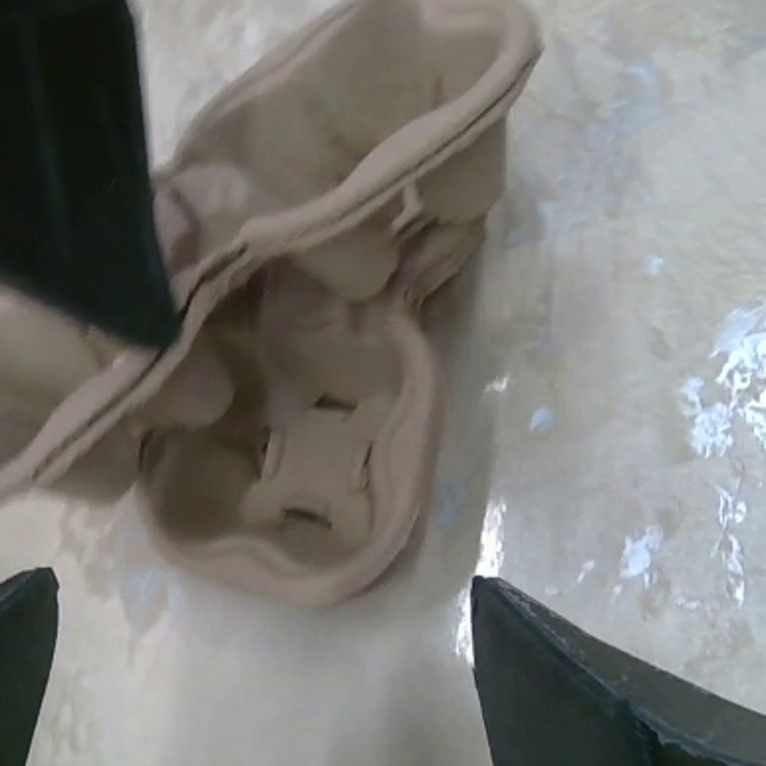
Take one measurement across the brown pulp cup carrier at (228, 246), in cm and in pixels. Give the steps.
True span ≈ 16.7 cm
Endpoints: (155, 541), (279, 46)
Span in pixels = sqrt((279 - 155)^2 + (541 - 46)^2) = 510 px
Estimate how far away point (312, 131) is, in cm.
25.6
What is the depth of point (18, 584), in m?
0.135
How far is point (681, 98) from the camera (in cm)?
29.7
